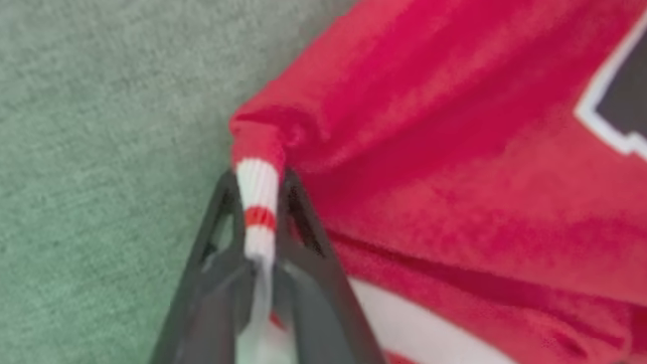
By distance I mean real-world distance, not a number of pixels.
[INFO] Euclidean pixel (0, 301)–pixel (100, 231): 1.1 inches.
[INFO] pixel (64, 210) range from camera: 3.8 inches.
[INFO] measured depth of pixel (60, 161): 3.6 inches.
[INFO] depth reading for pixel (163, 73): 3.5 inches.
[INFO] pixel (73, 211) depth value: 3.8 inches.
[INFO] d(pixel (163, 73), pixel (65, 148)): 1.0 inches.
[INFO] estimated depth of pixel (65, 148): 3.6 inches.
